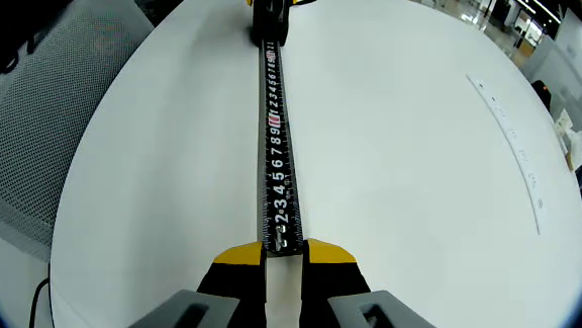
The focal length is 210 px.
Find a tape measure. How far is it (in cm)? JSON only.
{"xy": [281, 228], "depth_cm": 12.2}
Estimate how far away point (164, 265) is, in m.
0.11
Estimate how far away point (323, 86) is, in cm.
22.2
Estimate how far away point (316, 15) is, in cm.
34.0
